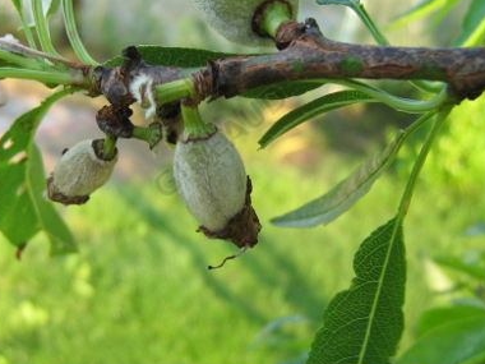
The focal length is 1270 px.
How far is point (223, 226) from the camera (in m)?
0.191
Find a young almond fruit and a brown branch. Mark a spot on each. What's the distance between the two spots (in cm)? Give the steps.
Young almond fruit: at (215, 184), depth: about 18.7 cm
Brown branch: at (333, 65), depth: about 18.7 cm
Offset across the image: about 2.5 cm
Depth offset = 18.7 - 18.7 = 0.0 cm
Straight-line distance = sqrt(offset across the image^2 + depth offset^2) = sqrt(2.5^2 + 0.0^2) = 2.5 cm
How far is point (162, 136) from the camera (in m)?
0.196
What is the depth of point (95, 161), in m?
0.202
